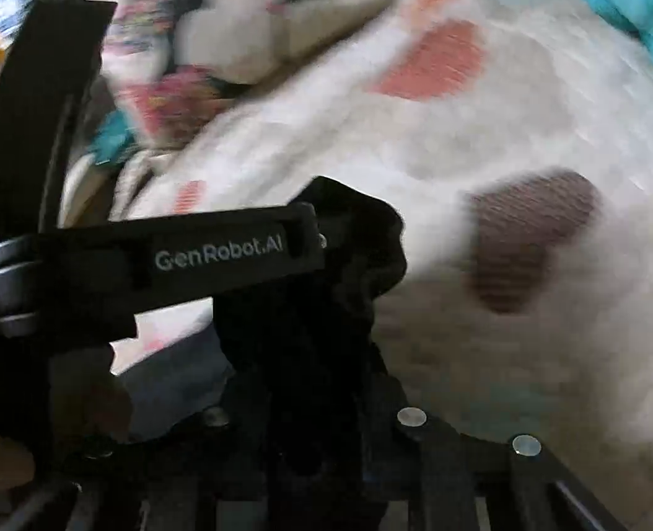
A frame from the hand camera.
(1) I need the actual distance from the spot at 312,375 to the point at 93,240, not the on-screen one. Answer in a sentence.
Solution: The estimated distance from the point at 93,240 to the spot at 312,375 is 7.0 cm.
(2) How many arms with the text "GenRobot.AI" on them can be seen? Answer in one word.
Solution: One
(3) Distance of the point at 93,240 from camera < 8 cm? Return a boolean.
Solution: true
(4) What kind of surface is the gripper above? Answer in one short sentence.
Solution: It is above a soft, pale fabric cover with a printed pattern.
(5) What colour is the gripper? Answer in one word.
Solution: Black
